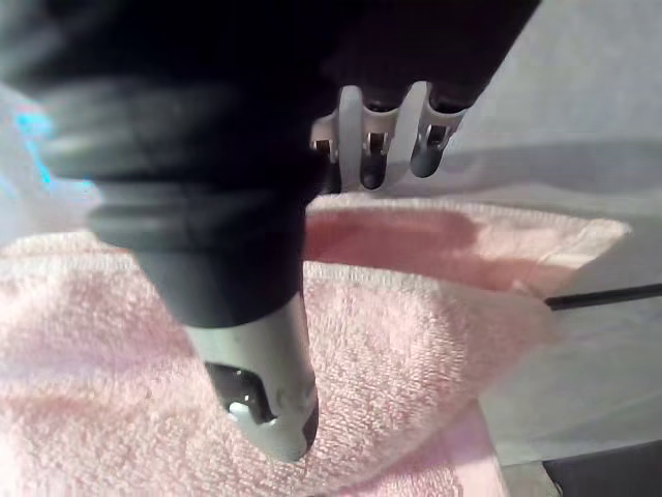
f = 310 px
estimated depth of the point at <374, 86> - 3.1 in
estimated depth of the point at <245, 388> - 2.7 in
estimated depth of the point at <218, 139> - 1.8 in
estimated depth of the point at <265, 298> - 2.4 in
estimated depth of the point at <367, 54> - 2.5 in
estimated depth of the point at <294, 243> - 2.5 in
